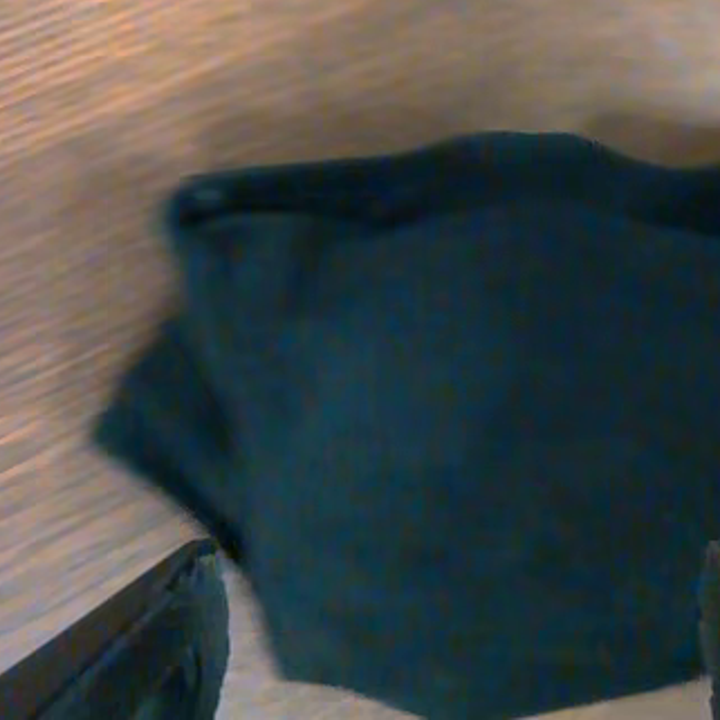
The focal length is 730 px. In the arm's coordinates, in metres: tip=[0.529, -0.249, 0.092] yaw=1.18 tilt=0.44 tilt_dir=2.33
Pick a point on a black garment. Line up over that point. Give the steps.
Black garment: at (534, 360)
Where the gripper would land: (399, 444)
Offset right in the picture ≈ 0.032 m
Offset up in the picture ≈ 0.020 m
Picture right, in the arm's axes = (cos(yaw), sin(yaw)) = (cos(1.18), sin(1.18)) = (0.381, 0.925)
Picture up, in the arm's axes = (-sin(yaw), cos(yaw)) = (-0.925, 0.381)
Move = offset right × picture right + offset up × picture up = 0.032 × (0.381, 0.925) + 0.020 × (-0.925, 0.381) = (-0.006, 0.037) m
New position = tip + move = (0.529, -0.249) + (-0.006, 0.037) = (0.523, -0.212) m
Distance to move = √((-0.006)² + 0.037²) = 0.037 m
Lined up before moving (within 0.02 m)? 0.037 ≥ 0.02, so no
